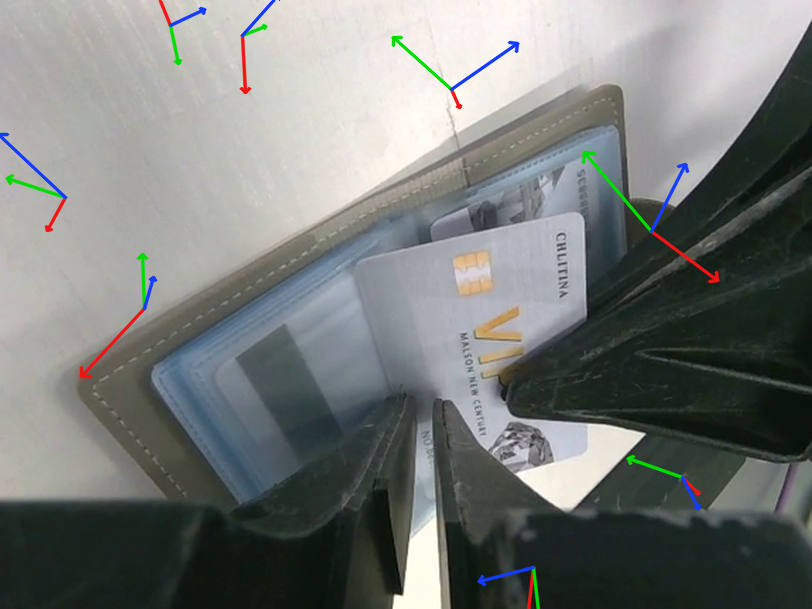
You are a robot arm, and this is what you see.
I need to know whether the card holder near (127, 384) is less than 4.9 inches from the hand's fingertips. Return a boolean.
True
